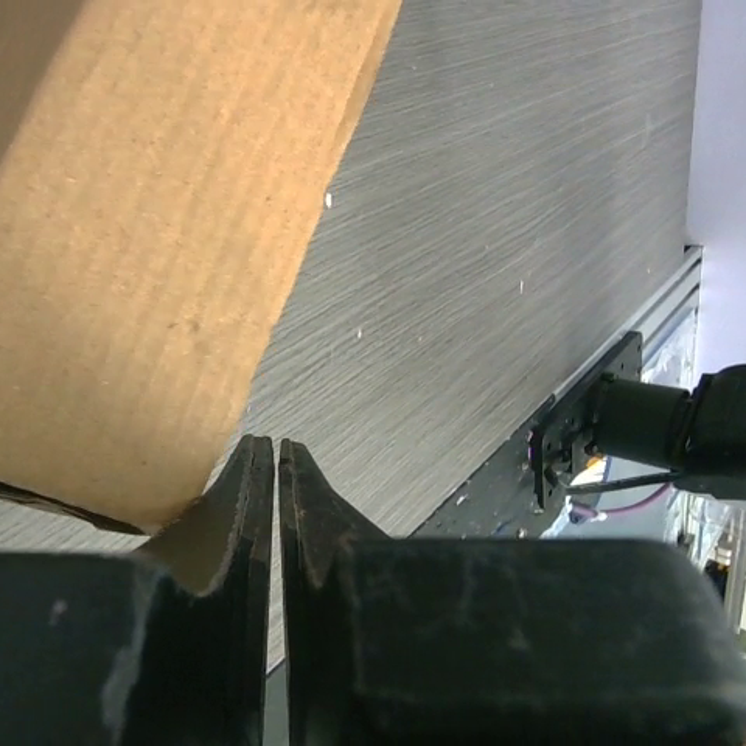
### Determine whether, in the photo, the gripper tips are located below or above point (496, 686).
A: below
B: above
B

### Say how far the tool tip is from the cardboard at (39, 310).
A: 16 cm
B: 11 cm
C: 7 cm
C

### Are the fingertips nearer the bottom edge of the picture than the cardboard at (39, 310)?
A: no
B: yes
B

